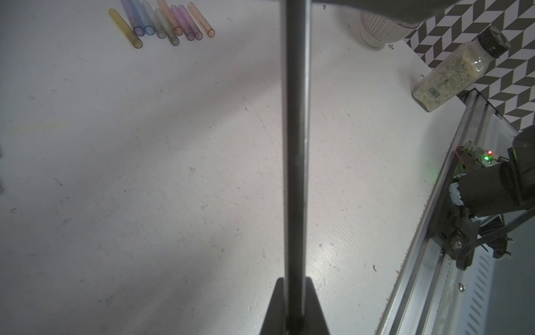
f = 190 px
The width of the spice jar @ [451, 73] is 57 mm.
